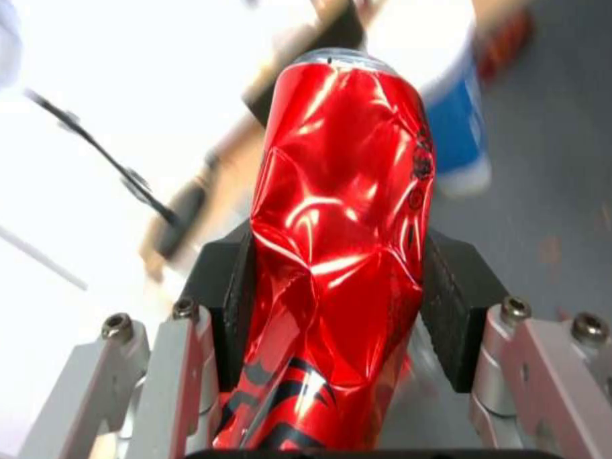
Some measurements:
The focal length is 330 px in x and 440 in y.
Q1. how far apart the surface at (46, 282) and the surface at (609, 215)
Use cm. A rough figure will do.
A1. 134cm

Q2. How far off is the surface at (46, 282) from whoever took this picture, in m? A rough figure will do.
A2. 1.04m

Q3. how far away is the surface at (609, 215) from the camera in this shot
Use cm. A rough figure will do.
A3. 22cm

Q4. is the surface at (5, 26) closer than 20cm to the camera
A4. nope

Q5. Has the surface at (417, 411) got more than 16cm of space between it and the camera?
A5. yep

